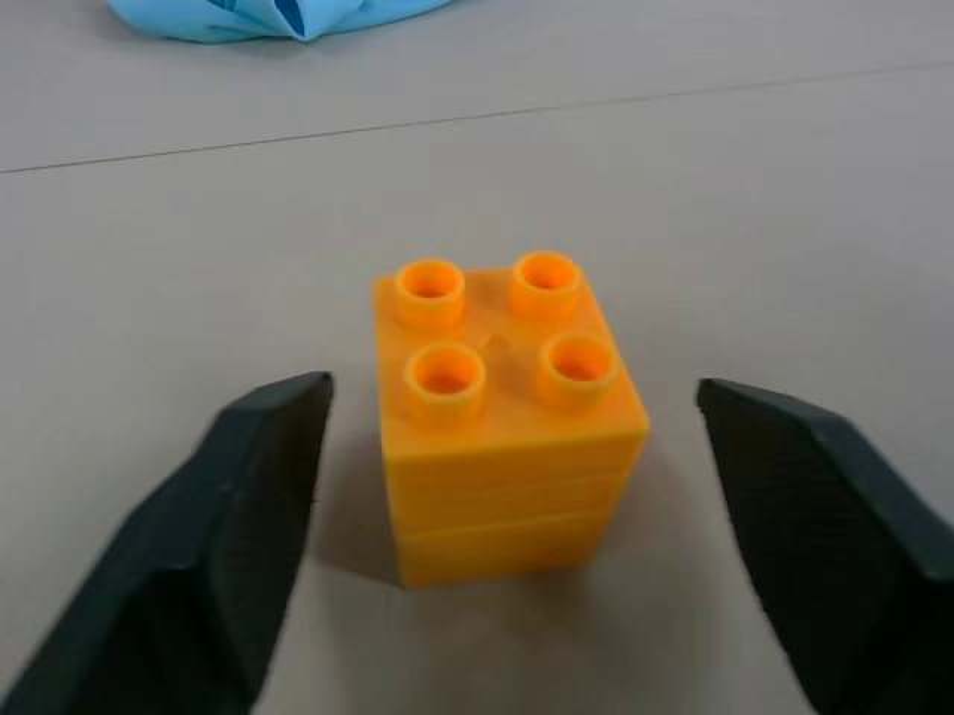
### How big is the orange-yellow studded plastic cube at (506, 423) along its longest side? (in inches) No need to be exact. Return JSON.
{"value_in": 2}

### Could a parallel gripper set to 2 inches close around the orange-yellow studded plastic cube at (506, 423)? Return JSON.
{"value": true}

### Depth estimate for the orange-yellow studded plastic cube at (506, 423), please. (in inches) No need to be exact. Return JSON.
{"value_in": 3}

